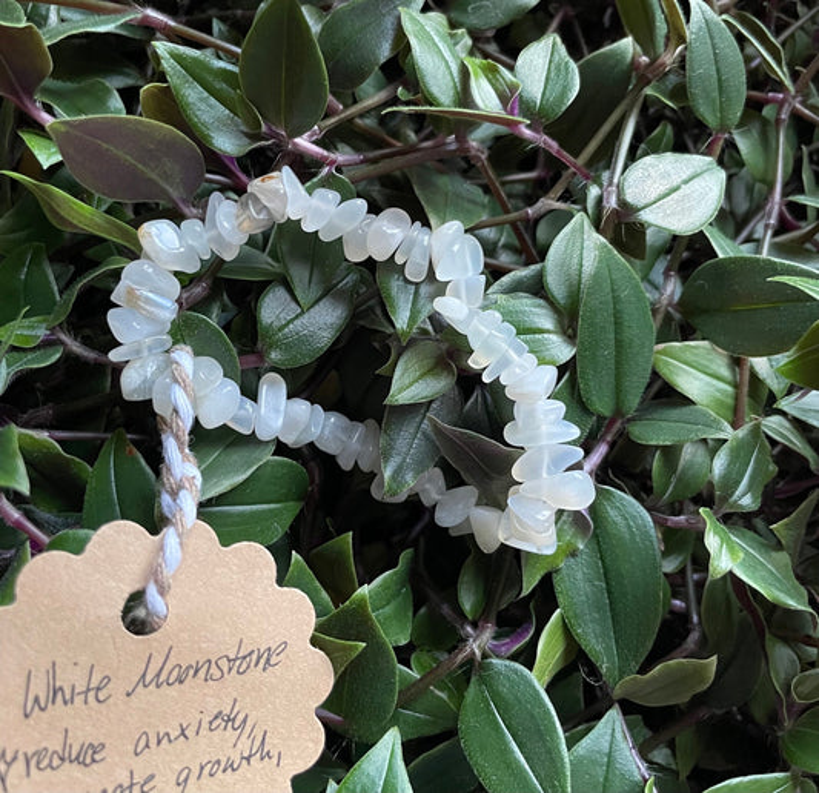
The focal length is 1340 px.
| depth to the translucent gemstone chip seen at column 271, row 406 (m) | 0.187 |
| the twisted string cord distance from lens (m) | 0.167 |
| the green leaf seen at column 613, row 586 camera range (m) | 0.190 |
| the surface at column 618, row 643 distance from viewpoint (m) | 0.189 |
